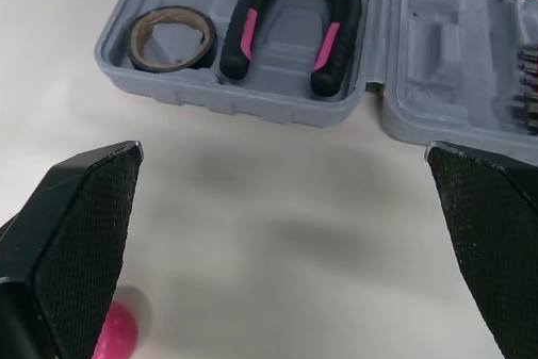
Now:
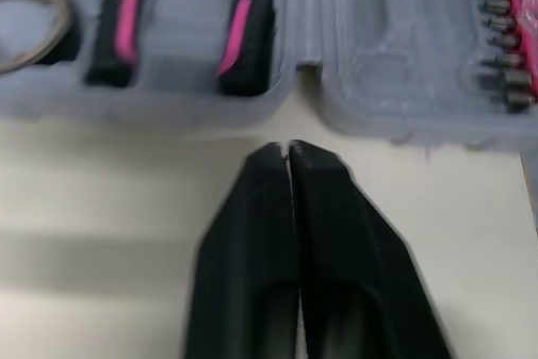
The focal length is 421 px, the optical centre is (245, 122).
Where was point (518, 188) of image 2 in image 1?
hidden
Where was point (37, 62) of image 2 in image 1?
[189, 66]
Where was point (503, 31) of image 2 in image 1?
[534, 74]
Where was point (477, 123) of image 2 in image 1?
[496, 136]
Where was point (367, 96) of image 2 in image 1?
[414, 109]
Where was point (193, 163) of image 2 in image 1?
[286, 145]
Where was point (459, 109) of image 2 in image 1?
[489, 129]
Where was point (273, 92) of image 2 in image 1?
[348, 100]
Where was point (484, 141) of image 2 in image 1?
[503, 152]
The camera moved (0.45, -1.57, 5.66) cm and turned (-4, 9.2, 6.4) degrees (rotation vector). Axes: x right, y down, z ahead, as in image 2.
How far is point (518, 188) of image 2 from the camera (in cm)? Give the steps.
Match in image 1: hidden, so can't triangulate
Depth ≈ 13.0 cm
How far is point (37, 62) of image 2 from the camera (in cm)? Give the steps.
Match in image 1: (189, 66)
Lens distortion: small
Corrected for the turn = (189, 66) rotated by (4, -9.2, -6.4) degrees = (109, 44)
Parallax in x = 109 - 37 = 72 px
Pixels from centre = 109 - 245 = -136 px
Depth = (focal length · move right - pixels from centre · move ahead) / parallax = (421 · 0.45 - (-136) · 5.66) / 72 = (189.45 - (-769.76)) / 72 = 959.21 / 72 = 13.3 cm
